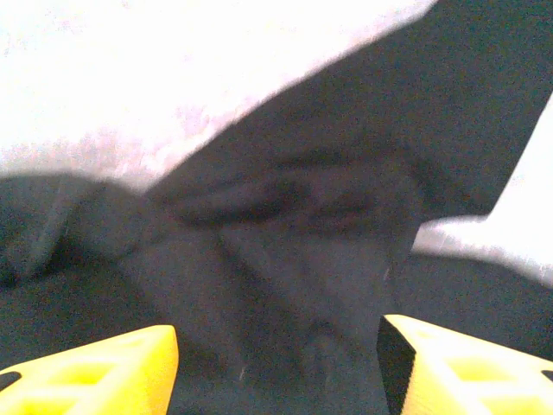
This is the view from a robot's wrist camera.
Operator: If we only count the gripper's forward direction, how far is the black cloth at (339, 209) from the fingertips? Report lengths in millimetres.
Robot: 92 millimeters
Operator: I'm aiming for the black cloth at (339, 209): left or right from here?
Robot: Right
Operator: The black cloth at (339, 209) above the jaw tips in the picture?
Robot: Yes
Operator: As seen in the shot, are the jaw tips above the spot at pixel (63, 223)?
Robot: No
